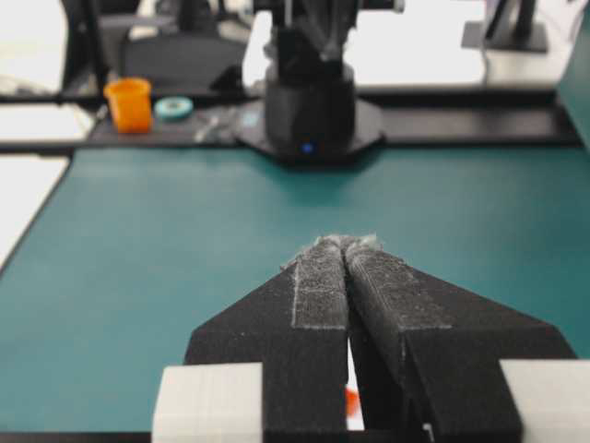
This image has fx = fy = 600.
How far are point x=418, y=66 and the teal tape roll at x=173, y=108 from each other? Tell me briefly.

~47 centimeters

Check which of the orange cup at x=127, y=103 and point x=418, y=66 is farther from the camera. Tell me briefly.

Point x=418, y=66.

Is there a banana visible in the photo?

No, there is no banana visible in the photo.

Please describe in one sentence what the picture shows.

The picture shows dark gripper fingers extending over a teal work surface, with a black robotic device, an orange cup and a teal ring-shaped roll in the background.

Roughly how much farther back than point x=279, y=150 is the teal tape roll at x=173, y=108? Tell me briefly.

Looks like 13 centimeters.

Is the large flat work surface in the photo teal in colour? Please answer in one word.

Yes

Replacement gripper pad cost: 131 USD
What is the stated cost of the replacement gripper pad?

The stated cost of the replacement gripper pad is 131 USD.

